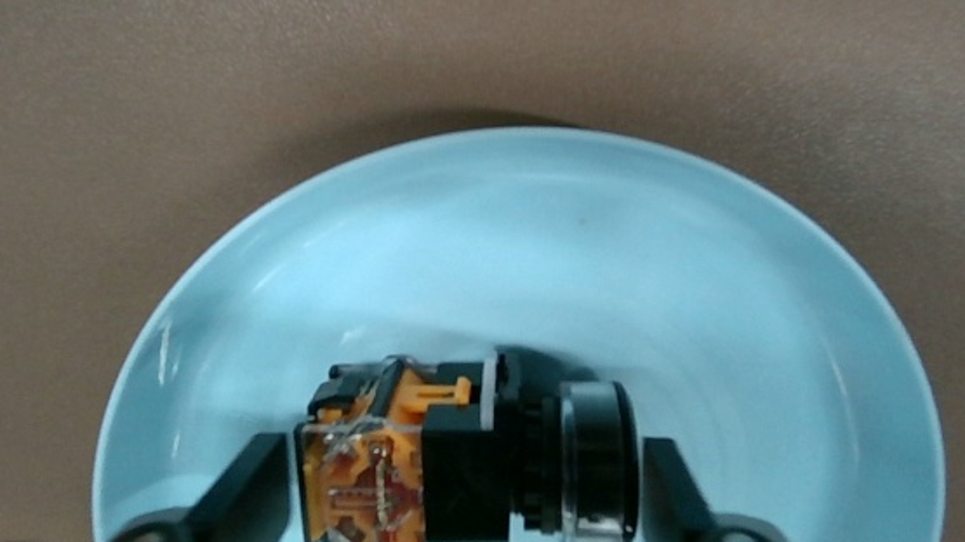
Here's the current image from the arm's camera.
<question>In the wrist view, how should the gripper be shifted to sit in line with the light blue plate at 552,238? (Unit: metres)</question>
<answer>0.020 right, then 0.061 up</answer>
<question>Tell me whether the orange switch at 449,473 is above or below the gripper axis in the wrist view, and how far. (Unit: metres)</question>
<answer>0.018 up</answer>
<question>How far into the scene is the orange switch at 449,473, counting from the camera? (Unit: metres) Leave out the unit.</question>
<answer>0.130</answer>
<question>If I'm looking through this camera, how far away is the light blue plate at 552,238? (Unit: metres) Leave out the unit.</question>
<answer>0.145</answer>
